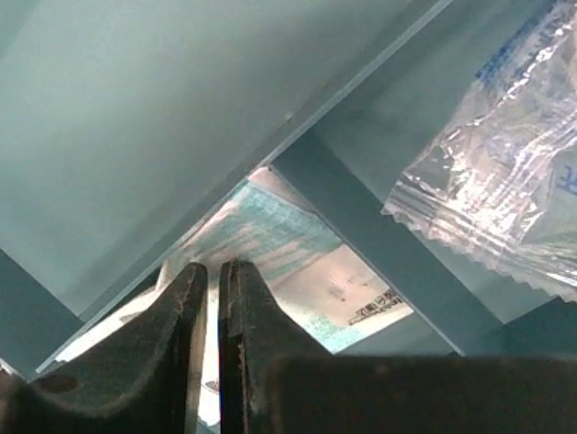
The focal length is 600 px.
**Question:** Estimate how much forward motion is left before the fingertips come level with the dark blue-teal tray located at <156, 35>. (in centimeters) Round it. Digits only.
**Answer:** 4

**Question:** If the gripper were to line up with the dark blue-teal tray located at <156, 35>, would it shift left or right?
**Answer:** left

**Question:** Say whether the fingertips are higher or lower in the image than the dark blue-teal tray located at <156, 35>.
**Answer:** lower

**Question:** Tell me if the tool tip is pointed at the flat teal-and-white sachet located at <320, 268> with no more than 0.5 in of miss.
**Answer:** no

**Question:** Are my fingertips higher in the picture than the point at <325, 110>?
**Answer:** no

